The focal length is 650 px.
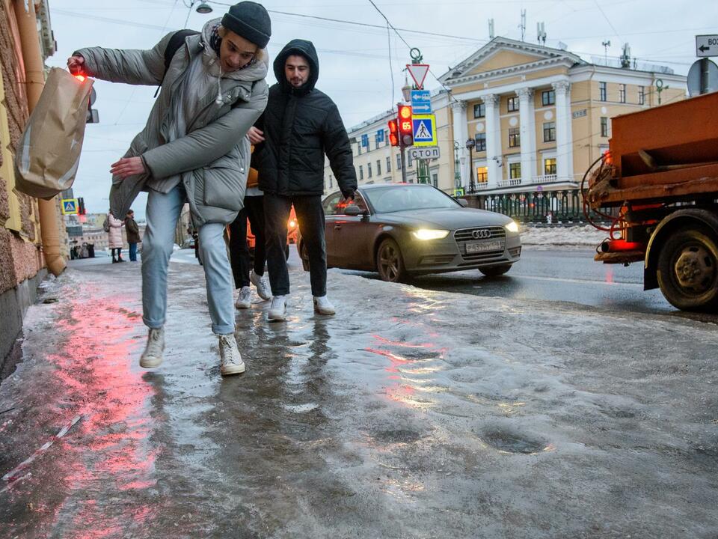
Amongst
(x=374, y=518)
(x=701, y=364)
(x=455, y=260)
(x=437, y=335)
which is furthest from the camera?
(x=455, y=260)

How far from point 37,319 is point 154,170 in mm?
2898

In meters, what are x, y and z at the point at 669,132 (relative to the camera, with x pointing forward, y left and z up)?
(5.82, -2.78, 1.22)

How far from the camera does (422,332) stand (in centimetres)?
423

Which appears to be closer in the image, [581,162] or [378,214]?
[378,214]

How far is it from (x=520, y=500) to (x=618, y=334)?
95.2 inches

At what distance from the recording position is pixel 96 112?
1652 cm

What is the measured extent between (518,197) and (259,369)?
72.4 feet

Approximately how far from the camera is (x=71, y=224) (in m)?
68.3

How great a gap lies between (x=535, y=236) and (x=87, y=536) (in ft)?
60.1

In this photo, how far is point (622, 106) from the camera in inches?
2520

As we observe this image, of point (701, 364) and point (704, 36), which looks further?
point (704, 36)

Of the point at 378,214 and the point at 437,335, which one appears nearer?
the point at 437,335

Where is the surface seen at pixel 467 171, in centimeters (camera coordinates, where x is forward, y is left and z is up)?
(6894, -1144, 1040)

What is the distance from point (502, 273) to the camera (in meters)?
9.20

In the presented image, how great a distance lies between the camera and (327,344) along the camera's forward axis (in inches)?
158

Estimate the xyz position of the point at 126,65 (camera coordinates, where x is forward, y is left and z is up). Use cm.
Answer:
(335, 118, 104)

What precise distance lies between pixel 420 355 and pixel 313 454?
5.07 feet

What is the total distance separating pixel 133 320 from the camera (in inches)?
210

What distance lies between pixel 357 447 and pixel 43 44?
23529mm

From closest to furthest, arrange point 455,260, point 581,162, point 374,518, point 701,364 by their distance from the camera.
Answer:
point 374,518 < point 701,364 < point 455,260 < point 581,162

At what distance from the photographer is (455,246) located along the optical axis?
8207mm

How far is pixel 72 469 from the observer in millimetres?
2118
